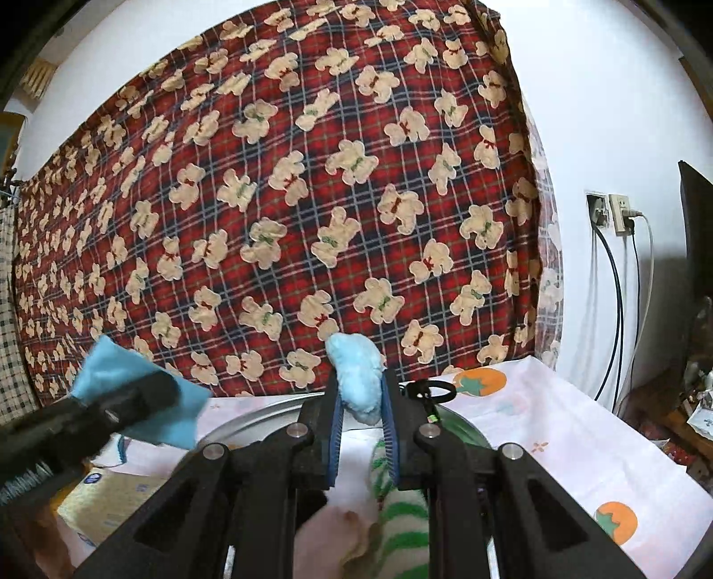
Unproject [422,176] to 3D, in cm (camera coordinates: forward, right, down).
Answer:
(37.0, 9.4, -19.5)

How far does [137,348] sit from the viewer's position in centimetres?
41.6

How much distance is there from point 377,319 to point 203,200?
1.116 ft

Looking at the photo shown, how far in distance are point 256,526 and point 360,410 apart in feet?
0.22

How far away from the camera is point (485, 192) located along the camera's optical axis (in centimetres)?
37.6

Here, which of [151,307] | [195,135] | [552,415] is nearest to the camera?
[552,415]

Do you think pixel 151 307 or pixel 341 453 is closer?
pixel 341 453

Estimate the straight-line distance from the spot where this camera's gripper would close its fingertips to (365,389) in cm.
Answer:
2.6

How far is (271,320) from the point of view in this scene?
16.20 inches

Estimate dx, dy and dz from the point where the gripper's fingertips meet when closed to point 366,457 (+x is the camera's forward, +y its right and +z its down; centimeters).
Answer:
(13.4, 0.7, 12.6)

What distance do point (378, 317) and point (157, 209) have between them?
427 mm

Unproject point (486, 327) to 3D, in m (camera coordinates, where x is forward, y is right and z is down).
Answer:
(0.422, 0.211, 0.034)

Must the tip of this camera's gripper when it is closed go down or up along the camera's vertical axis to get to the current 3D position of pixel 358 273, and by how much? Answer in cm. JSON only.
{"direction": "up", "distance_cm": 8.6}

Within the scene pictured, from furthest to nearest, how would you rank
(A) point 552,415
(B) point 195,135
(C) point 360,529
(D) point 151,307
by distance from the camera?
(D) point 151,307 > (B) point 195,135 > (A) point 552,415 > (C) point 360,529

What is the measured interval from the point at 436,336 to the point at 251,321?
0.975 ft

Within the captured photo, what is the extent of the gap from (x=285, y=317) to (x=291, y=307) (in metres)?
0.02

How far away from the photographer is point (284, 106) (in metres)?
0.34

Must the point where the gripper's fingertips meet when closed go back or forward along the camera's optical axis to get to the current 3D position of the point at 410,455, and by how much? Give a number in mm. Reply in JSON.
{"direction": "back", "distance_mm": 57}

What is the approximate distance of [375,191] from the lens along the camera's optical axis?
36.6 cm

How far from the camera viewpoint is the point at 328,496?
18.9 centimetres

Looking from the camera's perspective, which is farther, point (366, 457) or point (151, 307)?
point (151, 307)

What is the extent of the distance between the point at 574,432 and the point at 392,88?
1.734 ft

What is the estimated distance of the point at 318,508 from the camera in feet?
0.57

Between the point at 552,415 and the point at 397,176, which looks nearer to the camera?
the point at 552,415

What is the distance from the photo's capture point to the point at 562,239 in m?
0.40

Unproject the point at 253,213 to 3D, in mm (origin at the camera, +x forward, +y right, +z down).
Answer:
(362, -154, -137)

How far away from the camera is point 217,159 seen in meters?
0.35
